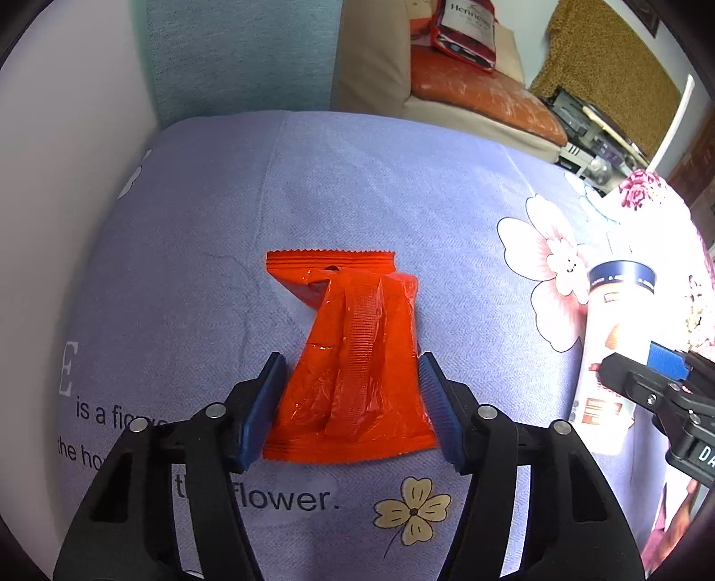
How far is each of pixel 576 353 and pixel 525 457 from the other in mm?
145

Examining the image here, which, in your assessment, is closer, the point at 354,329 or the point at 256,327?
the point at 354,329

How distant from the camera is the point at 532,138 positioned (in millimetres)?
659

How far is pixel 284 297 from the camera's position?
0.143 m

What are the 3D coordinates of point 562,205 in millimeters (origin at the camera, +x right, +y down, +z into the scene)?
(236, -95, 227)

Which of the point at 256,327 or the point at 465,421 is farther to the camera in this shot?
the point at 256,327

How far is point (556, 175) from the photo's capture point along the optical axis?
25.8 cm

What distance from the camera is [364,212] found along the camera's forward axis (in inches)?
6.96

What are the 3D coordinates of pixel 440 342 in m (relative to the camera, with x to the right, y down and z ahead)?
(0.050, 0.028, 0.144)

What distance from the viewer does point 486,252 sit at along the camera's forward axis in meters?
0.177

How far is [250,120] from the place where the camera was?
216 mm

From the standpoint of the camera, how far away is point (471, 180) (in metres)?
0.210

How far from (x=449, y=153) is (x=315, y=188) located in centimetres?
13.8

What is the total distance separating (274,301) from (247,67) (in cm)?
27.5

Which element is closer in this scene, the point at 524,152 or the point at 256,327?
the point at 256,327

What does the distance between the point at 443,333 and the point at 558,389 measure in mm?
97

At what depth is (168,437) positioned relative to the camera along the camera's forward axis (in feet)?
0.208

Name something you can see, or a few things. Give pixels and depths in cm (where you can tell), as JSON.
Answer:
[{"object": "teal fabric panel", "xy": [241, 58]}, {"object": "orange cushion", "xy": [483, 96], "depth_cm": 59.1}, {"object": "wide purple sheet", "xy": [357, 188], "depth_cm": 18.6}, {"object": "orange wrapper", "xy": [352, 357], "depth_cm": 10.5}]
